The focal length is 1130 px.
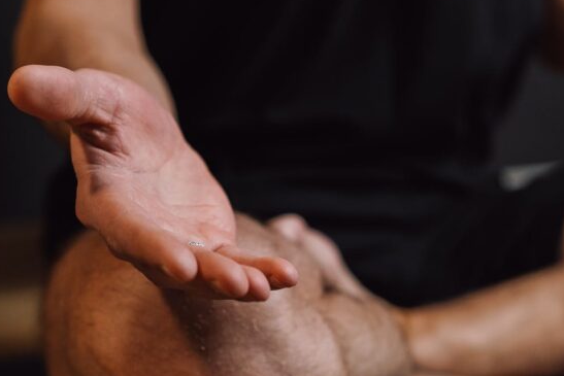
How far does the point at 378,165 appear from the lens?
1.27 metres

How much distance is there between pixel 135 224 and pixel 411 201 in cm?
70

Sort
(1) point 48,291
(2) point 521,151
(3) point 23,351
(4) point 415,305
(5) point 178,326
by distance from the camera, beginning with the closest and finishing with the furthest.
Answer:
(5) point 178,326 < (1) point 48,291 < (4) point 415,305 < (3) point 23,351 < (2) point 521,151

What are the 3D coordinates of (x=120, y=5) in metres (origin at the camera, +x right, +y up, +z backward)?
(-0.14, 0.16, -1.00)

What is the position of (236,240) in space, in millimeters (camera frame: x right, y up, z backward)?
(-28, -32, -693)

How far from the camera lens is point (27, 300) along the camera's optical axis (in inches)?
81.5

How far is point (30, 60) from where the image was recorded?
36.9 inches

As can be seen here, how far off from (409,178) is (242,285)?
74cm

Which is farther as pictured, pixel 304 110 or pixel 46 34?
pixel 304 110

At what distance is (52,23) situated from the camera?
935 millimetres

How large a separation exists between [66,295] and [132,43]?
0.23m

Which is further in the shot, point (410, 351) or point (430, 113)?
point (430, 113)

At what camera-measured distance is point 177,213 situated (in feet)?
2.09

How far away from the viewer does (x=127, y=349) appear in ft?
2.45

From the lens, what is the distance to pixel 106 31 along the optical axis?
0.93 metres

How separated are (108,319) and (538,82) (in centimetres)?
187

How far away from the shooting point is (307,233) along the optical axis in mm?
1059

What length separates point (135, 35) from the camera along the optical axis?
974 millimetres

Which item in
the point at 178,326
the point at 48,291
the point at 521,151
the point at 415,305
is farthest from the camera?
the point at 521,151

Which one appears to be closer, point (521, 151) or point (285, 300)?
point (285, 300)

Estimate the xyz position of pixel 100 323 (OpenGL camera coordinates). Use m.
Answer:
(-0.12, -0.09, -0.77)

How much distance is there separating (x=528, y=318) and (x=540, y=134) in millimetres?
1498

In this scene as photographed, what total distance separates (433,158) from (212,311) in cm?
67
